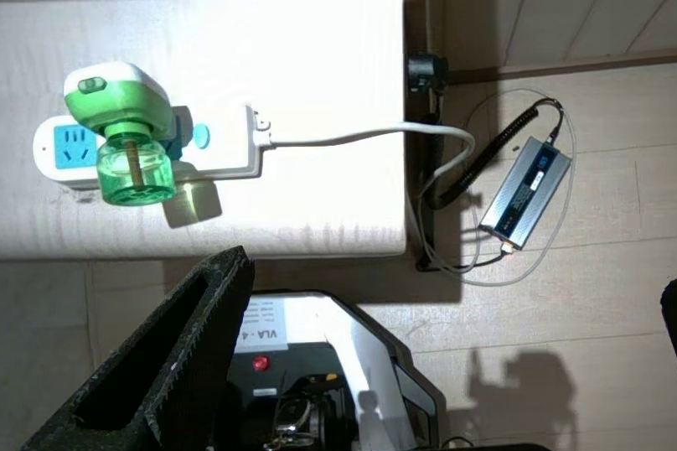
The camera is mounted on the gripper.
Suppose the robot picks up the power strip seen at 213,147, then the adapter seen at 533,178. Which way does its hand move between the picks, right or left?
right
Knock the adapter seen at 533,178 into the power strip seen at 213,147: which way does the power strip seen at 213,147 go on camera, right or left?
left
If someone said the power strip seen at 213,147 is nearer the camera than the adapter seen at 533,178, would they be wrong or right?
right
